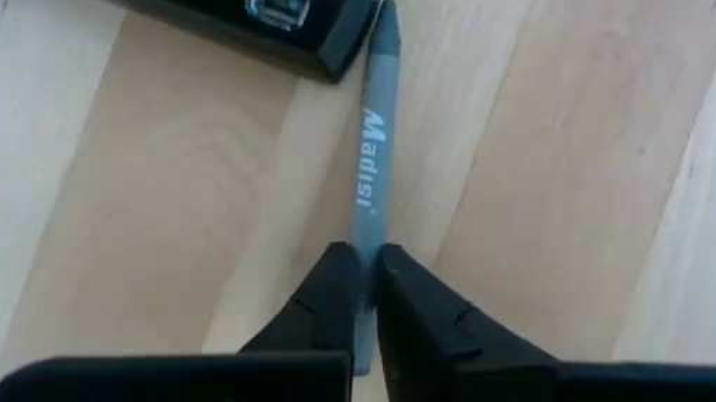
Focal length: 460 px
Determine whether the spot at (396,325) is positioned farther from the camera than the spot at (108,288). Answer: No
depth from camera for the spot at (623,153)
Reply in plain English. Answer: Somewhere near 11.2 cm.
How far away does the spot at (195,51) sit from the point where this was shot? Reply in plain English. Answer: About 10.5 cm.
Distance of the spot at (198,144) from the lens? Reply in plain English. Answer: The spot at (198,144) sits about 10.6 cm away.
